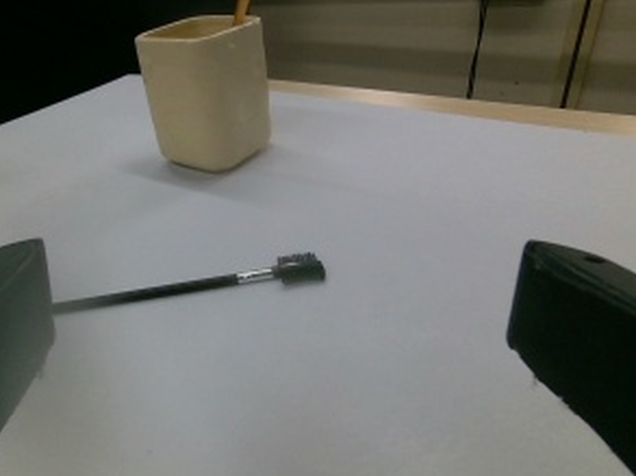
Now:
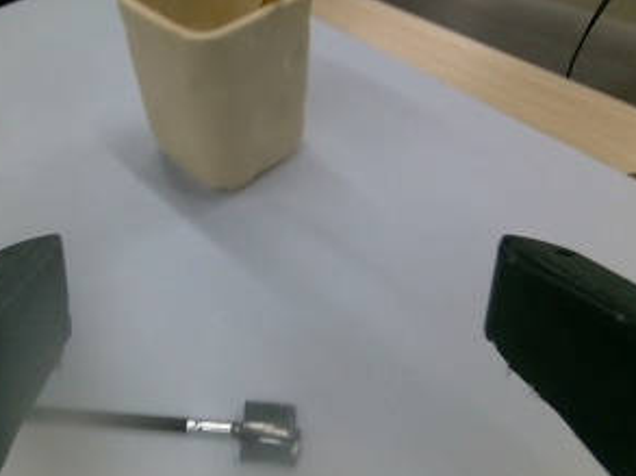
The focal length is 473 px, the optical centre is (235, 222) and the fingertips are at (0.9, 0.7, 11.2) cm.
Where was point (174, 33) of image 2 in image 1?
[179, 42]
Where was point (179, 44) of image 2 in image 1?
[182, 48]
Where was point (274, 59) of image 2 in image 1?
[246, 63]
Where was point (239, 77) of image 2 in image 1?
[225, 70]
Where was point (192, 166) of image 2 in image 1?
[193, 157]
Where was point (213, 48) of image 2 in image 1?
[207, 47]
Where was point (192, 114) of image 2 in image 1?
[195, 102]
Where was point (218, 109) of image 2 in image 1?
[213, 94]
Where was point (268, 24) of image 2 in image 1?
[240, 35]
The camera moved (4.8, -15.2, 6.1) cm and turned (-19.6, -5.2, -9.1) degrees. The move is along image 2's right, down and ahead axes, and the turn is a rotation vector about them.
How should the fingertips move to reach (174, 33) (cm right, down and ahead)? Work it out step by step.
Match in image 1: (179, 42)
Lens distortion: small
Corrected for the turn = (179, 42) rotated by (19.6, 5.2, 9.1) degrees = (265, -184)
Disparity in y = -184 − 33 = -217 px
Pixels from centre = -184 − 222 = -406 px
Depth = (focal length × move down − pixels from centre × move ahead) / disparity = (473 × (-15.2) − (-406) × 6.1) / (-217) = (-7189.6 − (-2476.6)) / (-217) = -4713 / (-217) = 21.7 cm
Right of the camera = (x − centre x) × depth / focal length = (174 − 235) × 21.7 / 473 = -2.8 cm
Down from the camera = (y − centre y) × depth / focal length = (33 − 222) × 21.7 / 473 = -8.7 cm
From the fingertips = (right, down, depth) − fingertips = (-2.8, -8.7, 21.7) − (0.9, 0.7, 11.2) = (-3.7, -9.4, 10.5) cm
Would the fingertips close on that exact spot? no
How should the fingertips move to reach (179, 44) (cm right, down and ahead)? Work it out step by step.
Match in image 1: (182, 48)
Lens distortion: small
Corrected for the turn = (182, 48) rotated by (19.6, 5.2, 9.1) degrees = (268, -175)
Disparity in y = -175 − 44 = -219 px
Pixels from centre = -175 − 222 = -397 px
Depth = (focal length × move down − pixels from centre × move ahead) / disparity = (473 × (-15.2) − (-397) × 6.1) / (-219) = (-7189.6 − (-2421.7)) / (-219) = -4767.9 / (-219) = 21.8 cm
Right of the camera = (x − centre x) × depth / focal length = (179 − 235) × 21.8 / 473 = -2.6 cm
Down from the camera = (y − centre y) × depth / focal length = (44 − 222) × 21.8 / 473 = -8.2 cm
From the fingertips = (right, down, depth) − fingertips = (-2.6, -8.2, 21.8) − (0.9, 0.7, 11.2) = (-3.5, -8.9, 10.6) cm
Would the fingertips close on that exact spot? no
